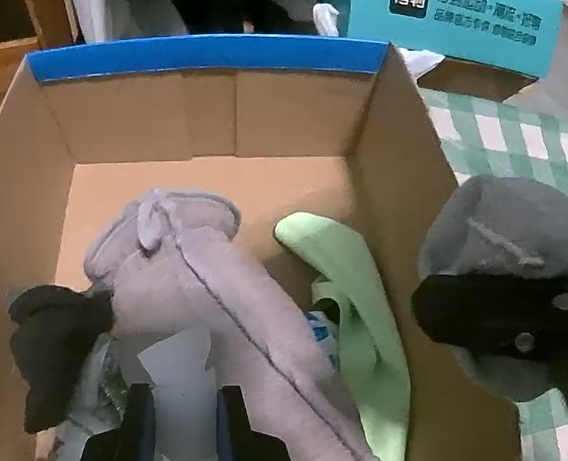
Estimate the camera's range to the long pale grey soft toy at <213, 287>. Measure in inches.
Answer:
Roughly 8.2 inches.
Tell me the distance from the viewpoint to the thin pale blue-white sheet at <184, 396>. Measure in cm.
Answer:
Around 11.5 centimeters.
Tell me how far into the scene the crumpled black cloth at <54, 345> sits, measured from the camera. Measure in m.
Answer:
About 0.188 meters from the camera.
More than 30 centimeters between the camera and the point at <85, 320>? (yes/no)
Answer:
no
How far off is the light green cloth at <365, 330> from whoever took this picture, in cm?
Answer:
That's 24.4 centimeters.
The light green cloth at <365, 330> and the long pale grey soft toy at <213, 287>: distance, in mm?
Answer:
Just about 93 millimeters.
